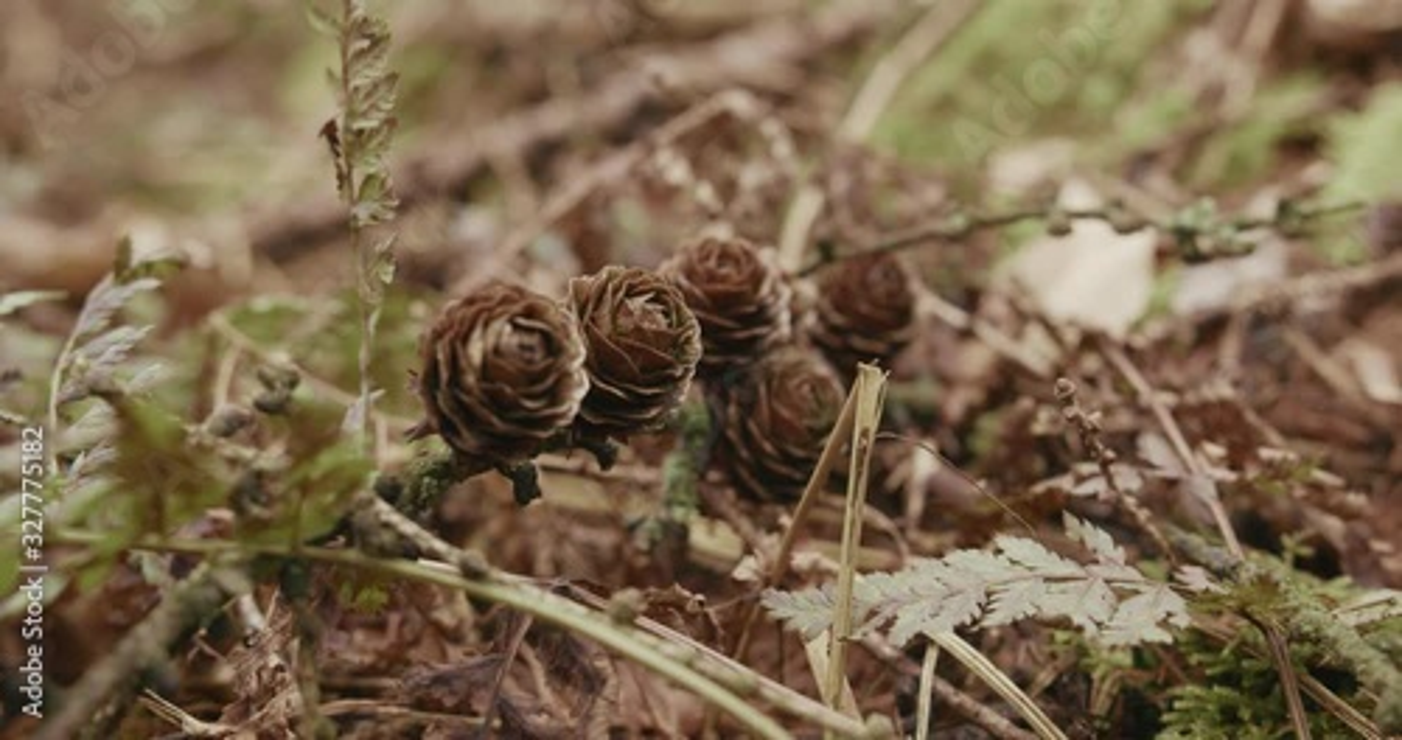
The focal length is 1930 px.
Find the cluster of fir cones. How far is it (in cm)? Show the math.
Location: (654, 360)
Edge pixels: (419, 382), (907, 337)
Size in pixels = √((907 - 419)² + (382 - 337)²) = 490 px
Actual size ≈ 6.6 cm
Depth = focal length × actual size / size in pixels = 1930 × 6.6 / 490 = 26.0 cm
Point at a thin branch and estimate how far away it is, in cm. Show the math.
Location: (1108, 214)
Edge pixels: (800, 270), (1361, 208)
Size in pixels = √((1361 - 800)² + (270 - 208)²) = 564 px
Actual size ≈ 9.5 cm
Depth = focal length × actual size / size in pixels = 1930 × 9.5 / 564 = 32.5 cm
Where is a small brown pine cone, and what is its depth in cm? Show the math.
Location: (500, 374)
Edge pixels: (461, 455), (539, 295)
Size in pixels = √((539 - 461)² + (455 - 295)²) = 178 px
Actual size ≈ 2.3 cm
Depth = focal length × actual size / size in pixels = 1930 × 2.3 / 178 = 24.9 cm
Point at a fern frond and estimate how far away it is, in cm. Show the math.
Location: (1005, 595)
Edge pixels: (764, 601), (1179, 595)
Size in pixels = √((1179 - 764)² + (601 - 595)²) = 415 px
Actual size ≈ 5.4 cm
Depth = focal length × actual size / size in pixels = 1930 × 5.4 / 415 = 25.1 cm
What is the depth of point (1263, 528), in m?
0.318
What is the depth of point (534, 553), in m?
0.328
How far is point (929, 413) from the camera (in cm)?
35.6
